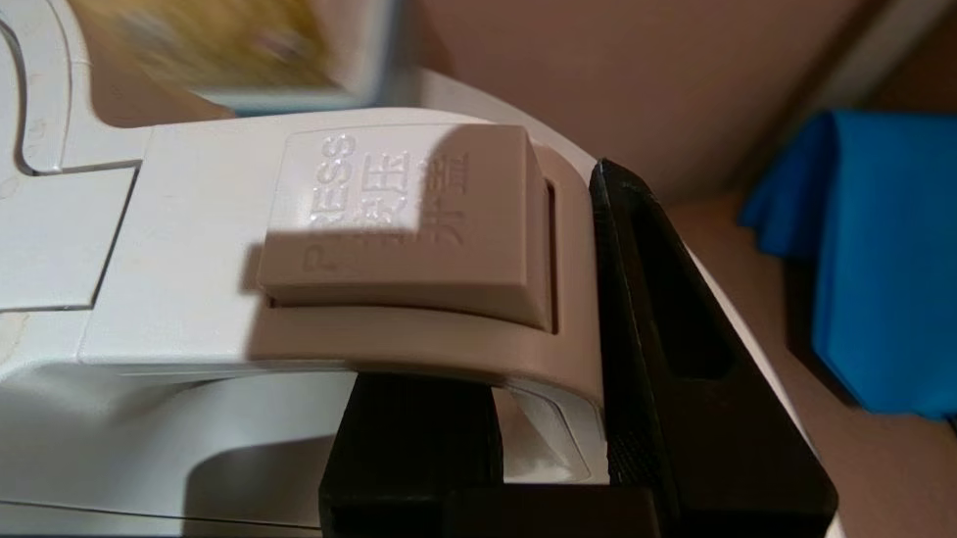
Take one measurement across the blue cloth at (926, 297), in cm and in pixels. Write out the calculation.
Actual span ≈ 24.2 cm
Edges: (926, 116), (926, 415)
Span in pixels = 415 - 116 = 299 px
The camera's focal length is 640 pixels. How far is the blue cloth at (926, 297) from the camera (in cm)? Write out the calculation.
Distance from the camera = focal length * actual span / span in pixels = 640 * 24.2 / 299 = 51.8 cm
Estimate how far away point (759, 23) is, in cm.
49.0
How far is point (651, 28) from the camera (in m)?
0.477
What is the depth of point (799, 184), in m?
0.541
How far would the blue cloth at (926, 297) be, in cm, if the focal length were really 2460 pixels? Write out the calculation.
Distance from the camera = focal length * actual span / span in pixels = 2460 * 24.2 / 299 = 199.1 cm
